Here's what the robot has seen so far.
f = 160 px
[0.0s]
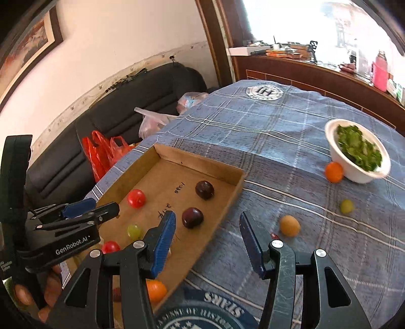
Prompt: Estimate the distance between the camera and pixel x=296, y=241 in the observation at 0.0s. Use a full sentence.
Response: Looking through the camera, pixel x=296, y=241 in the observation at 0.0s is about 160 mm away.

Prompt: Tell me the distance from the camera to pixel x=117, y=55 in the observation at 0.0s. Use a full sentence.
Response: The distance between the camera and pixel x=117, y=55 in the observation at 0.0s comes out to 834 mm.

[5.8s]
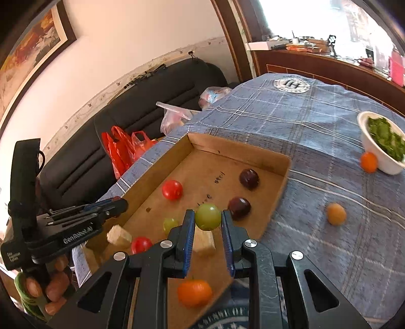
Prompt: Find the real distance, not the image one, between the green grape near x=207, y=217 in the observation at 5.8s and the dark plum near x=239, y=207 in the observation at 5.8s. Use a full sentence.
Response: The estimated distance from the dark plum near x=239, y=207 in the observation at 5.8s to the green grape near x=207, y=217 in the observation at 5.8s is 77 mm.

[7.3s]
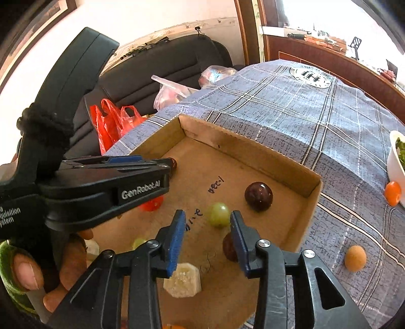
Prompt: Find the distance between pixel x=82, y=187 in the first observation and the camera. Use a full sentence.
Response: Pixel x=82, y=187 in the first observation has a depth from the camera of 873 mm.

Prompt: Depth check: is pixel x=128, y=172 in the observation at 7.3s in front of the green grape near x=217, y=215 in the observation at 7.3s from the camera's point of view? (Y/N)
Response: Y

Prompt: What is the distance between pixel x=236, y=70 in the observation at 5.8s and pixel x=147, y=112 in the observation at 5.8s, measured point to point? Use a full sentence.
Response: The vector from pixel x=236, y=70 in the observation at 5.8s to pixel x=147, y=112 in the observation at 5.8s has a length of 858 mm.

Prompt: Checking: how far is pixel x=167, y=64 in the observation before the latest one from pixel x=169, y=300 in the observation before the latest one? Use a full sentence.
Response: Pixel x=167, y=64 in the observation before the latest one and pixel x=169, y=300 in the observation before the latest one are 1401 mm apart.

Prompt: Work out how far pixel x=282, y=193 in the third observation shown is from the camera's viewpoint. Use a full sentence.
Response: The estimated depth of pixel x=282, y=193 in the third observation shown from the camera is 154 mm.

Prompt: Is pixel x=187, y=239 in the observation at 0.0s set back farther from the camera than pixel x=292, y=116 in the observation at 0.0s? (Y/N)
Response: N

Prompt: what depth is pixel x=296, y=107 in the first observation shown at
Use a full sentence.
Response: The camera is separated from pixel x=296, y=107 in the first observation shown by 354 mm.

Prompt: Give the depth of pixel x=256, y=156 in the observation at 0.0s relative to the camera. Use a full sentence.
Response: Relative to the camera, pixel x=256, y=156 in the observation at 0.0s sits at a depth of 251 mm.

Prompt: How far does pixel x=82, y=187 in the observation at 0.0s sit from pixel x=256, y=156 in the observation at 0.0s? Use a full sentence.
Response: Between pixel x=256, y=156 in the observation at 0.0s and pixel x=82, y=187 in the observation at 0.0s, the distance is 1176 mm.

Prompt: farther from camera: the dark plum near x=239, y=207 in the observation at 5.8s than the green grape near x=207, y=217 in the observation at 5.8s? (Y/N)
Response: Y

